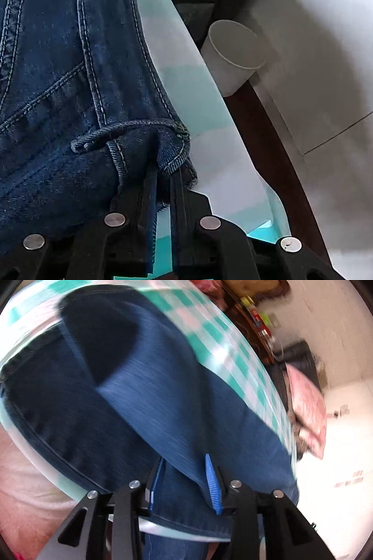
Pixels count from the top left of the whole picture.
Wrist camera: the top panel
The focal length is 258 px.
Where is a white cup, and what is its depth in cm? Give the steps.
Location: (235, 52)
Edge pixels: (218, 20), (248, 79)
Size in the image = sqrt((248 - 218)^2 + (79 - 20)^2) = 66 px
True size ≈ 23.6 cm
Distance = focal length * true size / size in the image = 258 * 23.6 / 66 = 92.3 cm
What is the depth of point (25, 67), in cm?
13.2
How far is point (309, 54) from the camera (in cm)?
73.5
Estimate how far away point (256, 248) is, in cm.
7.1
